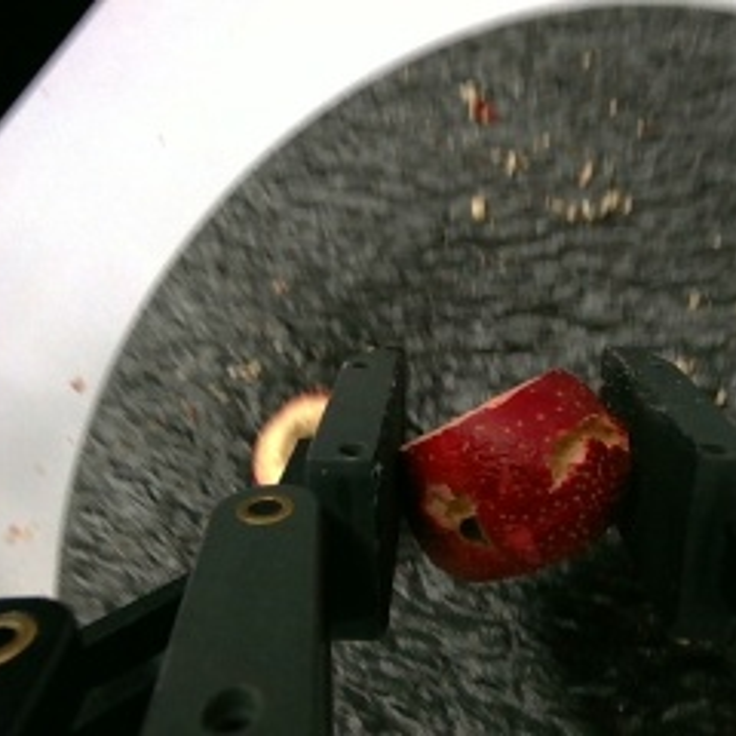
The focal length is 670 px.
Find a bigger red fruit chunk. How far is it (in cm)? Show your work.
Position in the image: (519, 470)
Edges: (417, 535), (625, 430)
Apparent size = sqrt((625 - 417)**2 + (535 - 430)**2) = 233 px
True size ~ 3.1 cm
Depth = focal length * true size / apparent size = 670 * 3.1 / 233 = 8.9 cm
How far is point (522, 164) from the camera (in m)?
0.16
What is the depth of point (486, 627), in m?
0.12
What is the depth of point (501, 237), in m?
0.16
